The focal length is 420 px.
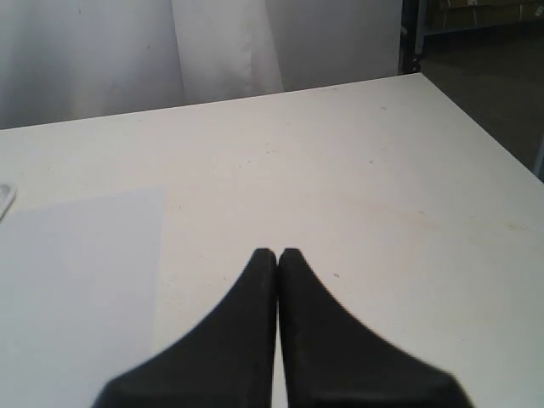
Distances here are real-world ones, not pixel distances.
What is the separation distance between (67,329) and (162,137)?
31.4 cm

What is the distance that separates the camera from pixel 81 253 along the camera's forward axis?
1.309 feet

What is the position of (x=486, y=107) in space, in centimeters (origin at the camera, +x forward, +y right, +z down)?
(201.5, 102.9, -37.9)

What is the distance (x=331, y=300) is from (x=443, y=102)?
57.4 centimetres

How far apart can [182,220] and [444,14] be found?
2.529 metres

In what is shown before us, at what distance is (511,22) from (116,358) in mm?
2962

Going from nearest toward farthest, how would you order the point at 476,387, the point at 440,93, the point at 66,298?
the point at 476,387 → the point at 66,298 → the point at 440,93

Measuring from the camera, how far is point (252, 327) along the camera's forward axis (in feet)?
0.247

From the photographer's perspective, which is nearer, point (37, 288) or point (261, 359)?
point (261, 359)

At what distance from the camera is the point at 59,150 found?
0.578 m

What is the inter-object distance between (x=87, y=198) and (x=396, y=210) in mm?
336

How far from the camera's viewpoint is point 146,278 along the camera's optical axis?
1.197ft

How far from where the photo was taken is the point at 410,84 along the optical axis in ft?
2.146

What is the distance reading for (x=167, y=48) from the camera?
704mm

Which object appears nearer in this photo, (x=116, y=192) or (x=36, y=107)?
(x=116, y=192)

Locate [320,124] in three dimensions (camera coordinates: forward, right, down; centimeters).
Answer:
(57.2, 6.9, -8.5)

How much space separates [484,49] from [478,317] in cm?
278.9

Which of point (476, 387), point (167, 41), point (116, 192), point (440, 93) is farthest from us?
point (167, 41)

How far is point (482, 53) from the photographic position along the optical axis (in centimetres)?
259.2

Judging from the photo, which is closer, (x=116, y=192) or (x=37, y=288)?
(x=37, y=288)

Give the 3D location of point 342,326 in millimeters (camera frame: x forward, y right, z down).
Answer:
(75, 13, 25)

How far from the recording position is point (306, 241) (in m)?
0.385

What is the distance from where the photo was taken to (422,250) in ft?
1.189
